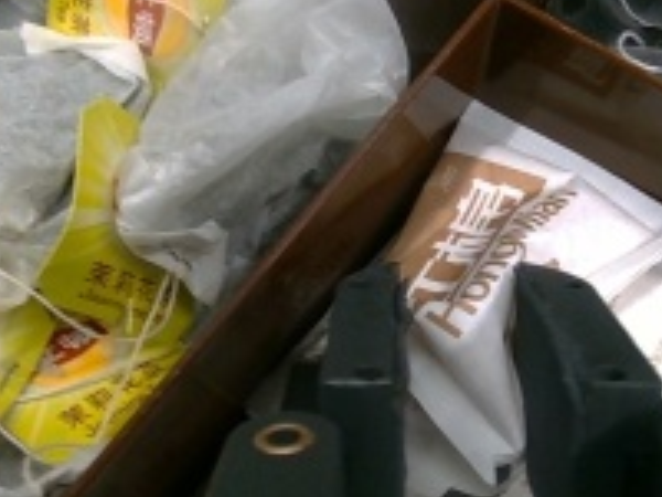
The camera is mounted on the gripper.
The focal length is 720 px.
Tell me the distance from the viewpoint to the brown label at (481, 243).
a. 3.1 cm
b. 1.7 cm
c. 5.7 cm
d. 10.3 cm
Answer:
d.
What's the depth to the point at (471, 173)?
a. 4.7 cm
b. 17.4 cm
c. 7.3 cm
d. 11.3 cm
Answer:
d.
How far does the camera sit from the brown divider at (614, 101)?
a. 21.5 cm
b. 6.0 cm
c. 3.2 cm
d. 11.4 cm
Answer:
d.
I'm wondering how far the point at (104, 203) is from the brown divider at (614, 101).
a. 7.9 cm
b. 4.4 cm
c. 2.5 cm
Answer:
a.
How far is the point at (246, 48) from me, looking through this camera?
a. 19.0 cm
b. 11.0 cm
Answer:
b.
